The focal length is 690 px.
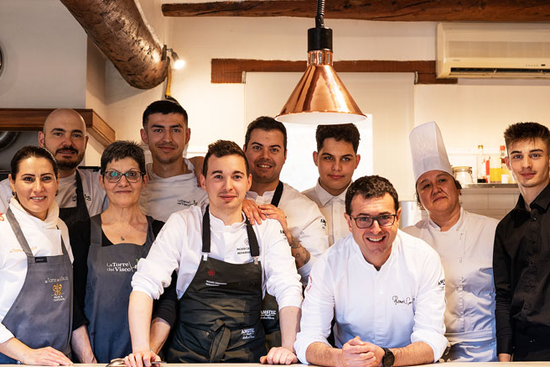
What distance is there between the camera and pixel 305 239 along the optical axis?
10.1ft

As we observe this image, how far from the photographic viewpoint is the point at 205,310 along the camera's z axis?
8.76 ft

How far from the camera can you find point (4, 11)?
4604 millimetres

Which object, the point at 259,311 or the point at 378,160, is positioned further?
the point at 378,160

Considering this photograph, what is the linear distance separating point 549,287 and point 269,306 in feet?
3.67

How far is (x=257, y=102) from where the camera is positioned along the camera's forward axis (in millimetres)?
5343

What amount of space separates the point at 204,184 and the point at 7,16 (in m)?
2.52

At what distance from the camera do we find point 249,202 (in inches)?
114

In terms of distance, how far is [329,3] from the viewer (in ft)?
17.0

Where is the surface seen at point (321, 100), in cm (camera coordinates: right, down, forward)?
(15, -27, 222)

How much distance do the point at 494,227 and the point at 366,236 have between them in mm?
785

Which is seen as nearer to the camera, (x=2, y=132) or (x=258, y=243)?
(x=258, y=243)

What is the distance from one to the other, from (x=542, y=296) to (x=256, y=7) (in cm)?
336

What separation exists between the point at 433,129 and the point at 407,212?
2180 mm

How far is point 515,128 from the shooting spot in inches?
113

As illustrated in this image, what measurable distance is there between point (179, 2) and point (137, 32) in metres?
1.31

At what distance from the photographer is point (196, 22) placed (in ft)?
17.8

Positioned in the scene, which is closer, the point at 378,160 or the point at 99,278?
the point at 99,278

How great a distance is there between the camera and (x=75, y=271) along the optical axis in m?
2.85

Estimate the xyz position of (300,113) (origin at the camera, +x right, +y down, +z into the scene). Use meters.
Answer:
(0.08, -0.23, 2.30)

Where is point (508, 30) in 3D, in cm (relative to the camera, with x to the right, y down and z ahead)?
(174, -114, 516)
